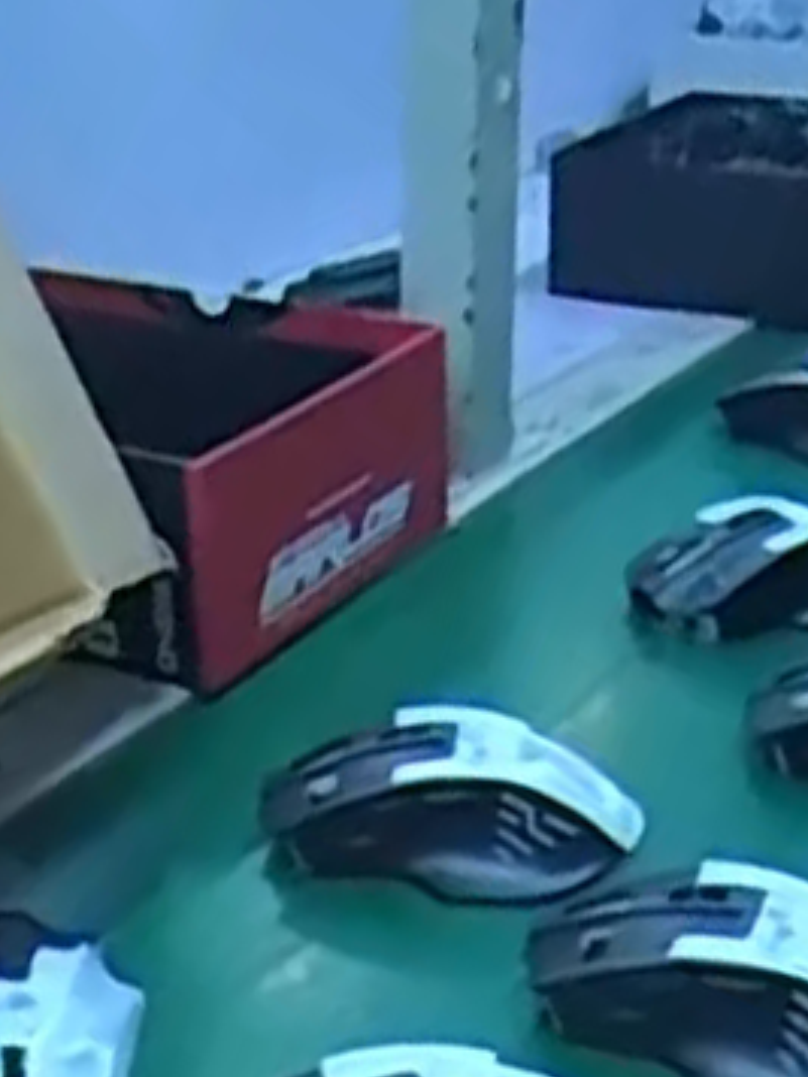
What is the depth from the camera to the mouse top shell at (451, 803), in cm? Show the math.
Edge pixels: (268, 776), (641, 842)
True span parallel to the image plane ≈ 11.7 cm
Apparent span = √((641 - 268)² + (842 - 776)²) = 379 px
Focal length ≈ 1960 px
Distance = focal length × true span / apparent span = 1960 × 11.7 / 379 = 60.5 cm
